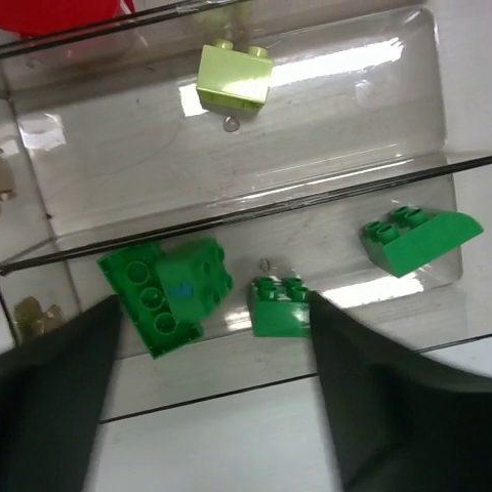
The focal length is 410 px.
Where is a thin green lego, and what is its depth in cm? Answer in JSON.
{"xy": [401, 245], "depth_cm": 19.6}
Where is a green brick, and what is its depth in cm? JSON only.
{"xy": [196, 281], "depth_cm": 19.5}
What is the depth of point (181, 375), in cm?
21.1
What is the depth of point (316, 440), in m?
0.26
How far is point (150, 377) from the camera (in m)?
0.22
